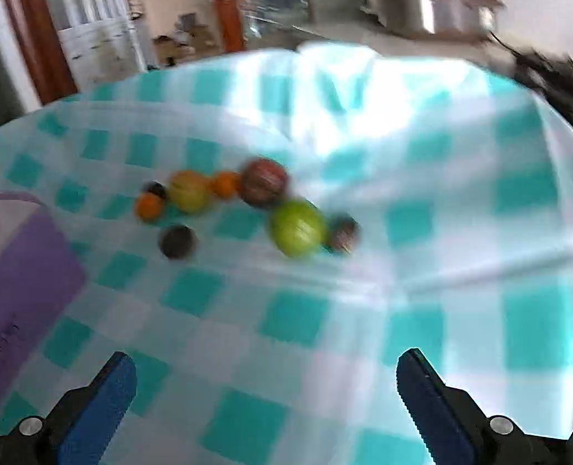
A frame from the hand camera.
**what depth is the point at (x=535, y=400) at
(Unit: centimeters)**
about 21 centimeters

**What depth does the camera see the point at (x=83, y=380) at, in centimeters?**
about 31 centimeters

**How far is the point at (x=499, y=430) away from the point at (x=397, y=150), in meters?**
about 0.41 meters

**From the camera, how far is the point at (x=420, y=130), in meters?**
about 0.42 meters

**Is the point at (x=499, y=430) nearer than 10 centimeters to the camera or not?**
yes

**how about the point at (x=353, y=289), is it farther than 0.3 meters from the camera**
yes

